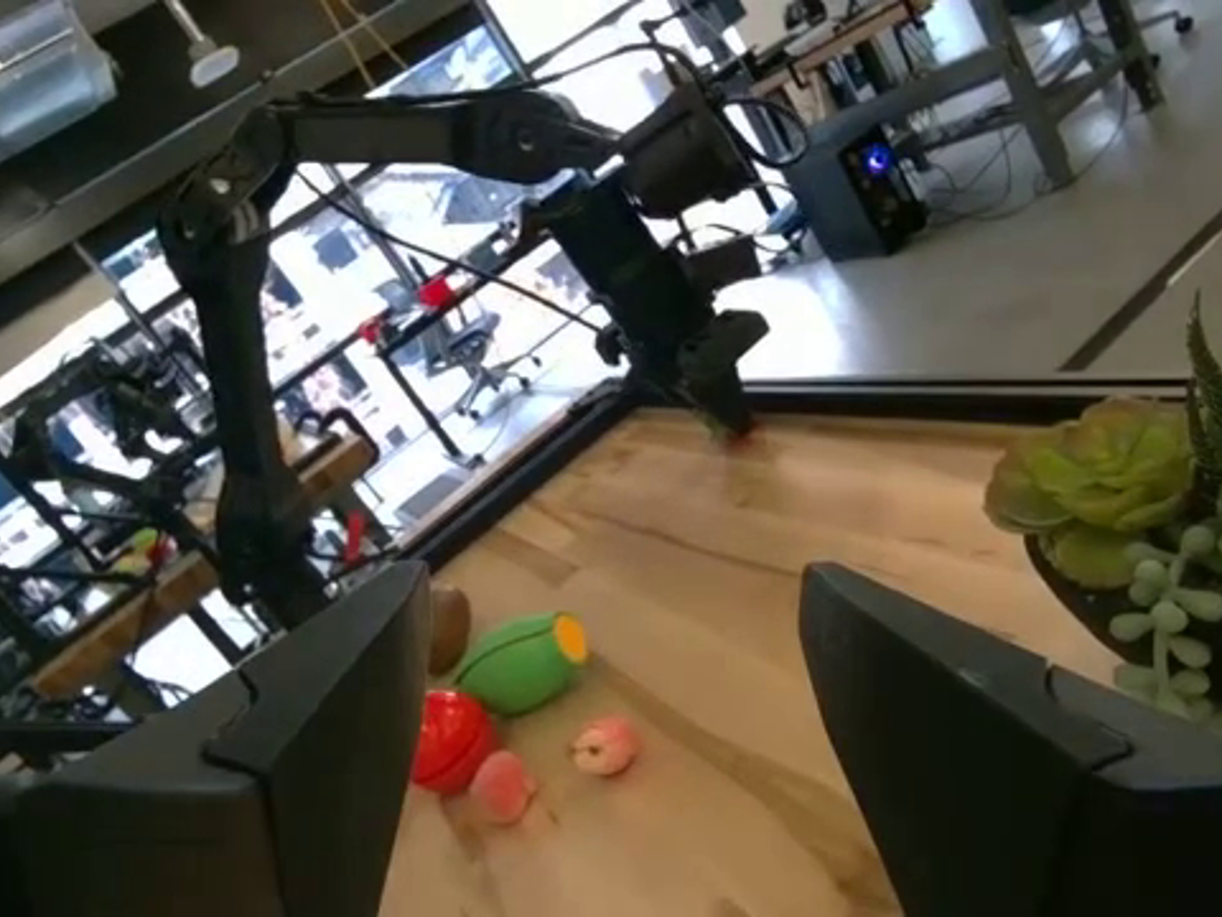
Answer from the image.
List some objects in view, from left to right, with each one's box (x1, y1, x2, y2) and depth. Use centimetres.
- office chair: [435, 313, 540, 420]; 448.6 cm
- green toy vegetable: [453, 614, 588, 716]; 45.9 cm
- pink toy peach: [468, 751, 537, 825]; 40.4 cm
- pink toy peach: [570, 716, 642, 777]; 39.3 cm
- black computer tower: [784, 120, 927, 260]; 351.6 cm
- green succulent plant: [985, 397, 1194, 588]; 24.9 cm

